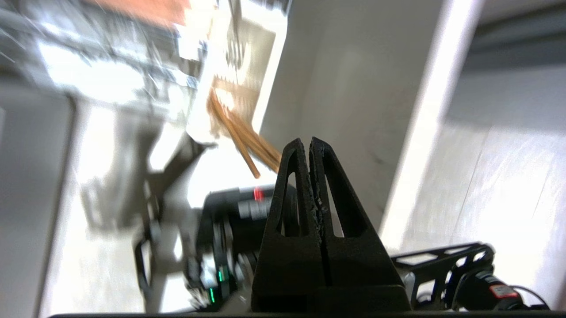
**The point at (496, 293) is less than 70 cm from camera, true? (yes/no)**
Yes.

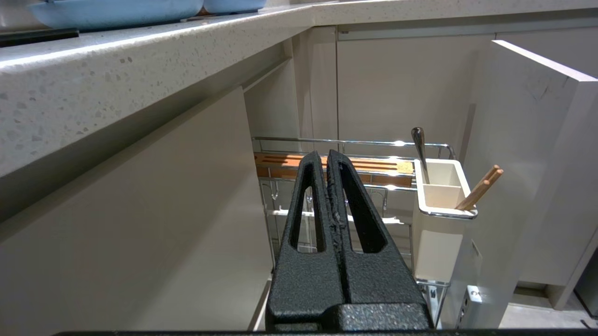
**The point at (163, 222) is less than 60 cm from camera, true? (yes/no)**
Yes.

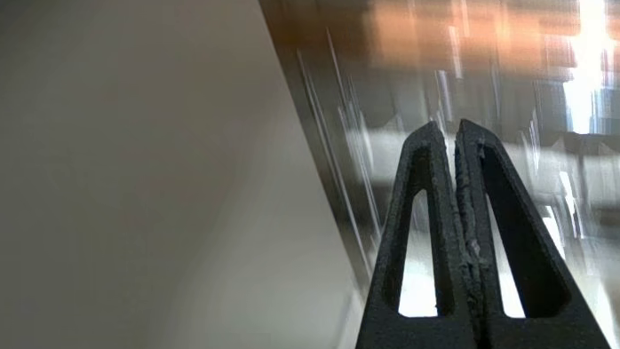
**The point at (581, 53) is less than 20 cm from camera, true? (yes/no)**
No.

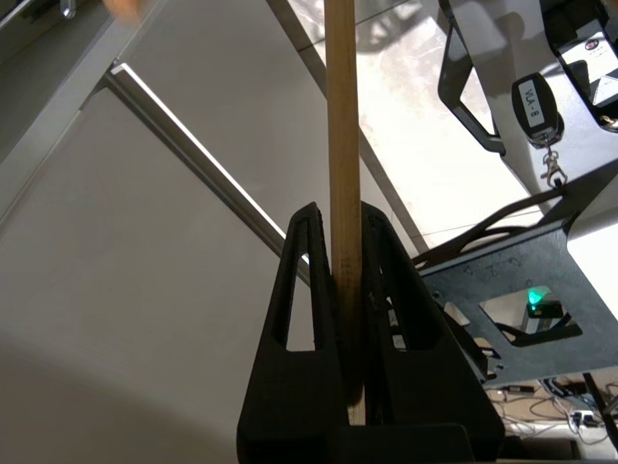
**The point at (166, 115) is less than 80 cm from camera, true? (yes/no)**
Yes.

